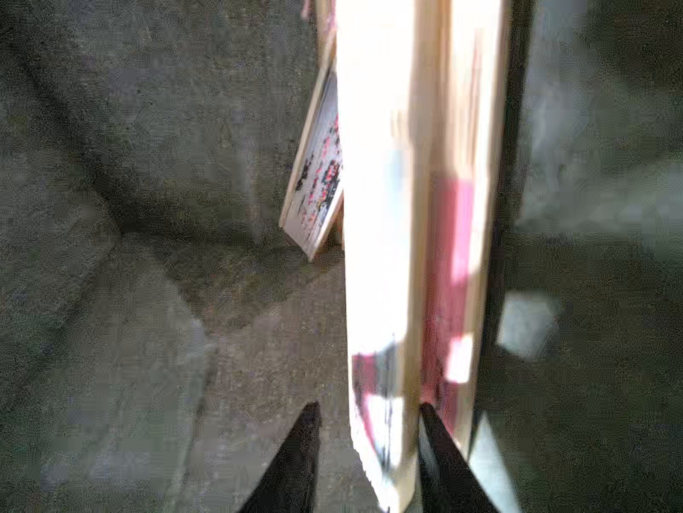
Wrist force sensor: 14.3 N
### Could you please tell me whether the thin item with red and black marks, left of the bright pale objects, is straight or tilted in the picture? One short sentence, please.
It is tilted.

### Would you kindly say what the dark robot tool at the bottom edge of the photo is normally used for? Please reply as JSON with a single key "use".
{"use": "grasping and holding objects"}

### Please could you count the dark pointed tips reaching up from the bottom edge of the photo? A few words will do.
Two dark tips

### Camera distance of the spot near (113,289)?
Its depth is about 163 mm.

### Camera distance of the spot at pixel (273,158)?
Maybe 176 mm.

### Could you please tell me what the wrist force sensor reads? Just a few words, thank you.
14.3 N

